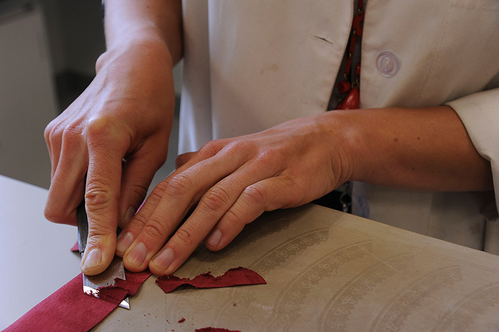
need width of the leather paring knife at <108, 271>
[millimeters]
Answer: ~24 mm
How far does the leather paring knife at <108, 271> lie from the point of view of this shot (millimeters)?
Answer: ~369 mm
